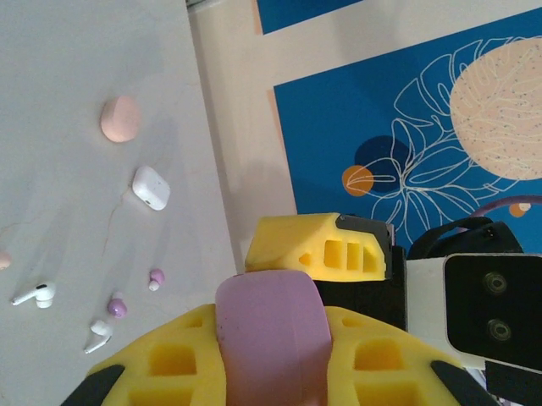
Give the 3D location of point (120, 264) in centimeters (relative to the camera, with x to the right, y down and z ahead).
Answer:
(-17.5, 7.2, 38.6)

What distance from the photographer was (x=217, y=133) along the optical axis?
0.748 metres

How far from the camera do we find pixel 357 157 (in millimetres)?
664

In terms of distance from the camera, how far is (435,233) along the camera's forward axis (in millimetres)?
237

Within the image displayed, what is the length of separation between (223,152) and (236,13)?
0.300 meters

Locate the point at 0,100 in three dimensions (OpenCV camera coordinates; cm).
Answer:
(-23.8, -9.0, 29.0)

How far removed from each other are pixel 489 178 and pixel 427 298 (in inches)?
21.58

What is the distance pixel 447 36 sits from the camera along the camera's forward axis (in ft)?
1.976

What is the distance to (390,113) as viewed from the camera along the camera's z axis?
2.100ft

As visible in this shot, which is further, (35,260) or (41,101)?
(41,101)

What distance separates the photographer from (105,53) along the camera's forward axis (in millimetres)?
424

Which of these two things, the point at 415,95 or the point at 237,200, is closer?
the point at 415,95

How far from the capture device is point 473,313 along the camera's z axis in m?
0.140

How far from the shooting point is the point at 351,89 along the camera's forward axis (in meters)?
0.659

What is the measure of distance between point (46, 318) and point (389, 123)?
23.99 inches

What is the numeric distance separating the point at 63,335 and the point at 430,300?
12.37 inches

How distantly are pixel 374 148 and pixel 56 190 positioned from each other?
537 millimetres

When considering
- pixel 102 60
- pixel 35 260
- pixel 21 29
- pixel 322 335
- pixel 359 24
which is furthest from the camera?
pixel 359 24

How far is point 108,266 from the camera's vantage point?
0.368 meters

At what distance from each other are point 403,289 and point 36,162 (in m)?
0.332

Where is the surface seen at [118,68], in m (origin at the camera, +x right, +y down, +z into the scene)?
(-0.205, -0.181, 0.443)

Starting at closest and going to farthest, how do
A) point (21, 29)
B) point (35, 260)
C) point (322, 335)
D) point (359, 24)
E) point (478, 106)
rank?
1. point (322, 335)
2. point (35, 260)
3. point (21, 29)
4. point (478, 106)
5. point (359, 24)

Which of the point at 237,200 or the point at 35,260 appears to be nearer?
the point at 35,260
